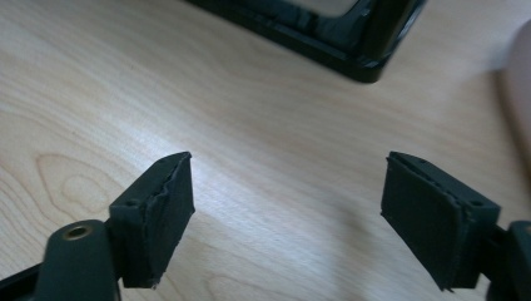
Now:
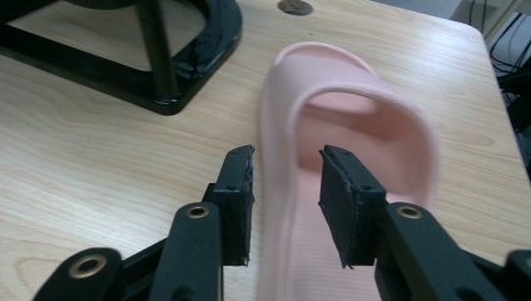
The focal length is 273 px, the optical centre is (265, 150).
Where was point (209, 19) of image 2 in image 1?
out of view
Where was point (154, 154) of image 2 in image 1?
[356, 141]
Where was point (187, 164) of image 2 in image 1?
hidden
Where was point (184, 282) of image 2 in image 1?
on the gripper
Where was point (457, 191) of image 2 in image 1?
out of view
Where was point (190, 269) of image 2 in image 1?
on the gripper
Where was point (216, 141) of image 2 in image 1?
[440, 132]
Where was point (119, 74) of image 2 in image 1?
[296, 17]
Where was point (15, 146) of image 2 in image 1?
[175, 102]
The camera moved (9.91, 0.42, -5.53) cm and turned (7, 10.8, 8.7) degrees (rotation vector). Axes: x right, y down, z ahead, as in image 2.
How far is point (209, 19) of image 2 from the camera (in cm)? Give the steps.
In image 1: out of view, so can't triangulate
Depth ~ 29.9 cm
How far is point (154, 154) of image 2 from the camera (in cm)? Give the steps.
In image 1: (356, 141)
Lens distortion: small
Without the rotation = (356, 141) rotated by (-7, -10.8, -8.7) degrees = (302, 165)
Shift in x = 302 - 154 = 148 px
Pixels from centre = 302 - 265 = 37 px
Depth = (focal length * move right - pixels from centre * move ahead) / shift = (273 * 9.91 - 37 * (-5.53)) / 148 = (2705.43 - (-204.61)) / 148 = 2910.04 / 148 = 19.7 cm
